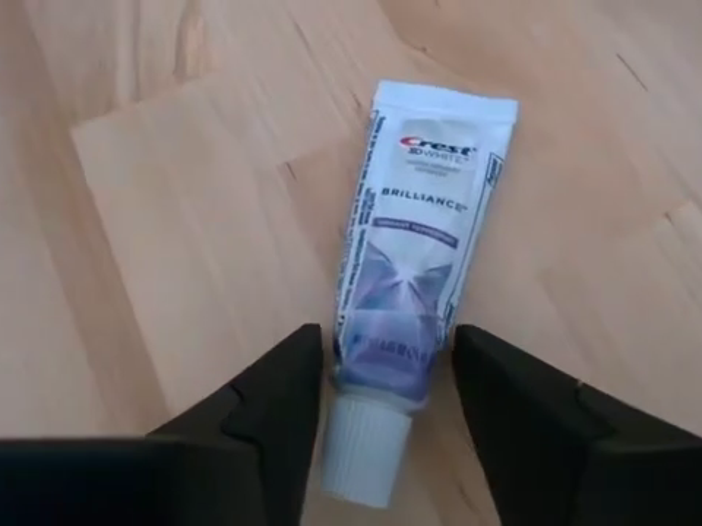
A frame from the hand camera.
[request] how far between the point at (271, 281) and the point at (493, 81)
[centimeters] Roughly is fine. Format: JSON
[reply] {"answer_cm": 7}
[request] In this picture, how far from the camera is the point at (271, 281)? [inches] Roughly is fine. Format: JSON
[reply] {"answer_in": 4}
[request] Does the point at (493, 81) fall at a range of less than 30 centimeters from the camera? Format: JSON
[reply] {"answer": true}
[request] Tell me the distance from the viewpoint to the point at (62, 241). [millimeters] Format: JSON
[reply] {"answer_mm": 106}
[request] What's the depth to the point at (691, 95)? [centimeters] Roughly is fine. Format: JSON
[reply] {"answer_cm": 12}
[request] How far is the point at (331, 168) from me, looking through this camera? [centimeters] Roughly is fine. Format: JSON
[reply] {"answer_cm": 11}
